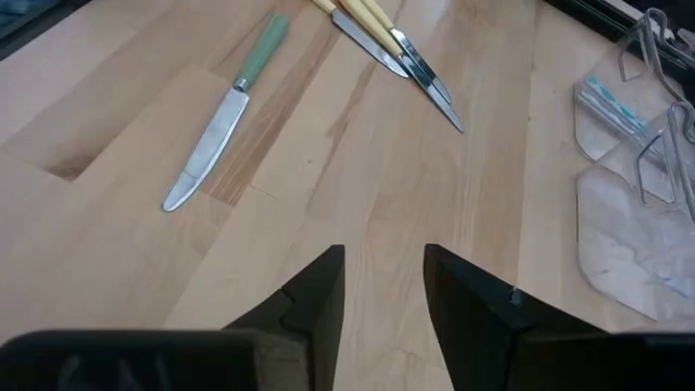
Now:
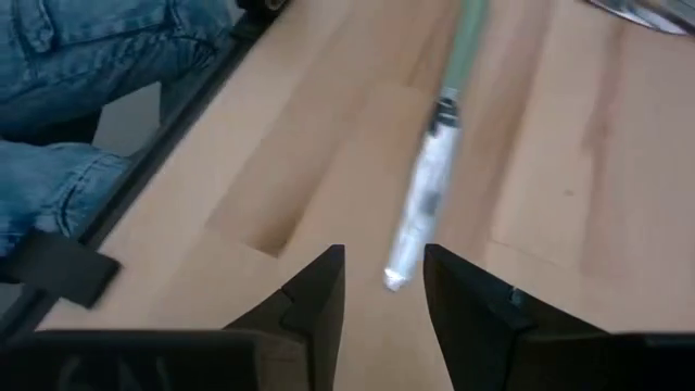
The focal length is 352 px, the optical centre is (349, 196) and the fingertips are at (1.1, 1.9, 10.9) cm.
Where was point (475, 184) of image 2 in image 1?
[247, 148]
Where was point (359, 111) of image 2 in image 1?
[168, 83]
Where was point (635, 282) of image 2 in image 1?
[337, 219]
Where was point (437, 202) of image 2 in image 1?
[215, 156]
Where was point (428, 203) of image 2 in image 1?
[209, 156]
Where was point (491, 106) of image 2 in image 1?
[271, 99]
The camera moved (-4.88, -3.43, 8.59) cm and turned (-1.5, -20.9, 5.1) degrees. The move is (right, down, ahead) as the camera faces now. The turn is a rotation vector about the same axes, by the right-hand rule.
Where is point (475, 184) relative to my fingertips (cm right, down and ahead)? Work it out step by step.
Match in image 1: (247, 148)
Lens distortion: small
With the camera's turn undone = (247, 148) rotated by (1.5, 20.9, -5.1) degrees = (374, 144)
Shift in x = 374 - 475 = -101 px
Pixels from centre = 374 - 349 = 25 px
Depth = (focal length × move right - pixels from centre × move ahead) / shift = (352 × (-4.88) - 25 × 8.59) / (-101) = (-1717.76 - 214.75) / (-101) = -1932.51 / (-101) = 19.1 cm
Right of the camera = (x - centre x) × depth / focal length = (475 - 349) × 19.1 / 352 = 6.8 cm
Down from the camera = (y - centre y) × depth / focal length = (184 - 196) × 19.1 / 352 = -0.7 cm
From the fingertips = (right, down, depth) - fingertips = (6.8, -0.7, 19.1) - (1.1, 1.9, 10.9) = (5.7, -2.6, 8.2) cm
Between the fingers? no
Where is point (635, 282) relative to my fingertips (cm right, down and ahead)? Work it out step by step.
Match in image 1: (337, 219)
Lens distortion: small
With the camera's turn undone = (337, 219) rotated by (1.5, 20.9, -5.1) degrees = (471, 206)
Shift in x = 471 - 635 = -164 px
Pixels from centre = 471 - 349 = 122 px
Depth = (focal length × move right - pixels from centre × move ahead) / shift = (352 × (-4.88) - 122 × 8.59) / (-164) = (-1717.76 - 1047.98) / (-164) = -2765.74 / (-164) = 16.9 cm
Right of the camera ≈ 13.9 cm
Down from the camera ≈ 4.2 cm
From the fingertips = (right, down, depth) - fingertips = (13.9, 4.2, 16.9) - (1.1, 1.9, 10.9) = (12.8, 2.3, 6.0) cm
Between the fingers? no
